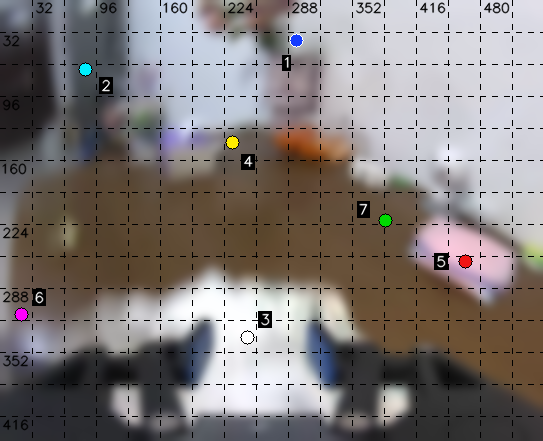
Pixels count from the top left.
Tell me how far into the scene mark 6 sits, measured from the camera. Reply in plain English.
Looks like 300 mm.
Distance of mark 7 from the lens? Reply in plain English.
Maybe 505 mm.
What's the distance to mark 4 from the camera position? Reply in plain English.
The depth is 790 mm.
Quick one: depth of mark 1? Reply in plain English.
Maybe 882 mm.
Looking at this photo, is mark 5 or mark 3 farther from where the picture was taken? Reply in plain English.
Mark 5, I'd say.
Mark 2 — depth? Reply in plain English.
I'd say 2419 mm.
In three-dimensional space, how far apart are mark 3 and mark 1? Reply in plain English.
Roughly 891 mm in a straight line.
